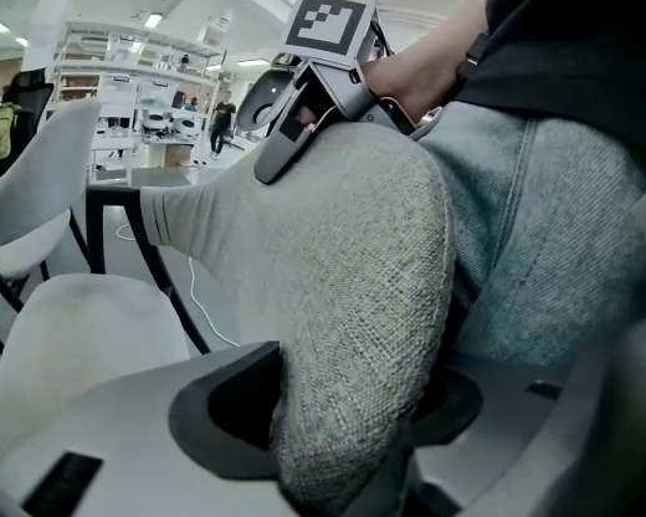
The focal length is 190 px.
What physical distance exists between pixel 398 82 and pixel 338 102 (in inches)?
2.51

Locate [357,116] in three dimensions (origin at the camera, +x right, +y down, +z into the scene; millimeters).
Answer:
(28, -116, 127)

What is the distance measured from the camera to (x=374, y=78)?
11.7 cm

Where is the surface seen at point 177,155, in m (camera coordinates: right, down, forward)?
(-2.068, -1.419, 2.011)

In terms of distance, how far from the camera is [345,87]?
0.357ft

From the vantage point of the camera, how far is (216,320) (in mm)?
754

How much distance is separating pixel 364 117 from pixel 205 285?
3.312ft

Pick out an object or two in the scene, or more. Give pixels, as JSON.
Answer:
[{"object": "grey fabric backrest", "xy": [331, 296]}]

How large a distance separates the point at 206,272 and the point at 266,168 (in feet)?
3.192

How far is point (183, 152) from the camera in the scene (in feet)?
6.720

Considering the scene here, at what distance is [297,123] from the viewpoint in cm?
13.8

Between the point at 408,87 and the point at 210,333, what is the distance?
92.8 cm

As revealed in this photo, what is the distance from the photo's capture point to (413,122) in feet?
0.444

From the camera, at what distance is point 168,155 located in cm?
191.9

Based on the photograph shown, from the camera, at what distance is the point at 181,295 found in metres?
0.761
